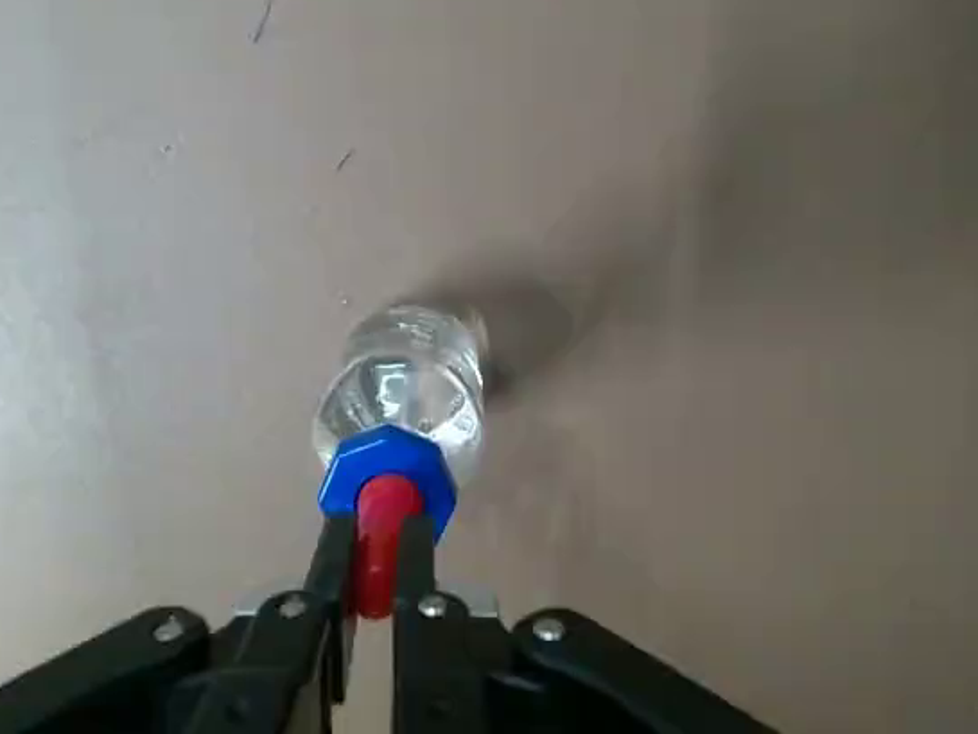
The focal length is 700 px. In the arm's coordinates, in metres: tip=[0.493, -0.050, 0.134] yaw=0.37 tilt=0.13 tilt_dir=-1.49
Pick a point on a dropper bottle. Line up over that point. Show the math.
Dropper bottle: pixel (399, 395)
Where the gripper would land: (387, 520)
Gap right in the image ≈ 0.000 m
Gap up in the image ≈ 0.014 m
Image right, in the arm's axes = (cos(yaw), sin(yaw)) = (cos(0.37), sin(0.37)) = (0.932, 0.362)
Image up, in the arm's axes = (-sin(yaw), cos(yaw)) = (-0.362, 0.932)
Move = gap right * image right + gap up * image up = 0.000 * (0.932, 0.362) + 0.014 * (-0.362, 0.932) = (-0.005, 0.013) m
Goal = tip + move = (0.493, -0.050) + (-0.005, 0.013) = (0.488, -0.037) m
Distance to move = sqrt((-0.005)^2 + 0.013^2) = 0.014 m
Lined up already (within 0.02 m)? 0.014 < 0.02, so yes
